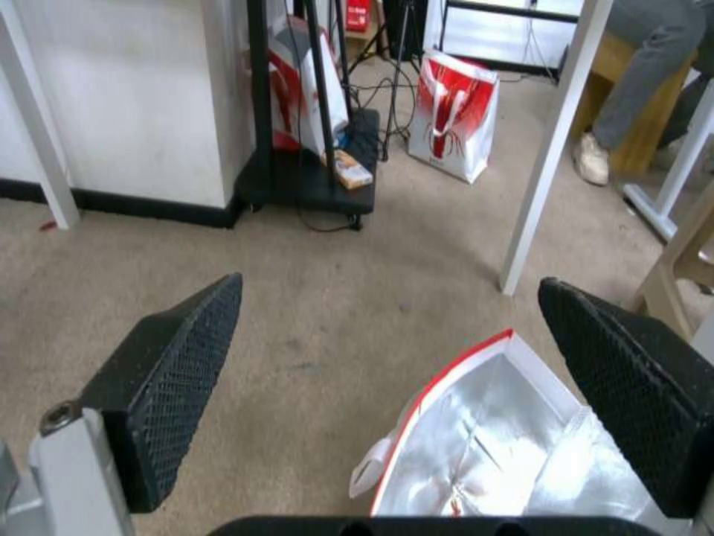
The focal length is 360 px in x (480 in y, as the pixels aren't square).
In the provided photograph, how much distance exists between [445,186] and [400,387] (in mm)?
790

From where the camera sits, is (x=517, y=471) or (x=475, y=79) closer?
(x=517, y=471)

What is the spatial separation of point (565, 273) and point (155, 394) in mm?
1186

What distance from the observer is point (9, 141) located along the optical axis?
962mm

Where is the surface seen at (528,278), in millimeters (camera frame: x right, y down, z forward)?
(483, 17, 1034)

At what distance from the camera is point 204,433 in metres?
0.631

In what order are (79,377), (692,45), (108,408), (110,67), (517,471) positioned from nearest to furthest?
(108,408)
(517,471)
(79,377)
(110,67)
(692,45)

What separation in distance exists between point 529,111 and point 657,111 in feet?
2.315

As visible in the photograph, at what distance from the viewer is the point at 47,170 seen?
0.903m

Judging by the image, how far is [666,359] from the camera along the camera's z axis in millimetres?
78

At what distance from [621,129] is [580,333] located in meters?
1.747

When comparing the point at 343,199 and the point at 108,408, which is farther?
the point at 343,199

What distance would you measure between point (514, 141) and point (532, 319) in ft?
3.499

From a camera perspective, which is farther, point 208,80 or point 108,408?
point 208,80

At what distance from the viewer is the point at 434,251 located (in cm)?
107.2

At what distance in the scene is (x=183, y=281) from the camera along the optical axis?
0.888 m

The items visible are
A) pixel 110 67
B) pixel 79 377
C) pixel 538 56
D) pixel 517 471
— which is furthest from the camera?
pixel 538 56

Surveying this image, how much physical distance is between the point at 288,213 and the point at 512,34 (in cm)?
229.2

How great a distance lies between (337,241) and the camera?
41.57 inches

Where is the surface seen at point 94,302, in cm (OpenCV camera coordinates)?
(-60.5, 5.4, 81.2)

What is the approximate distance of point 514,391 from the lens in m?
0.431

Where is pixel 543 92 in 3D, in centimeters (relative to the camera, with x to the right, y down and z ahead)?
(125.1, -91.3, 244.6)

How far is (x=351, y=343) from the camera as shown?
0.808m
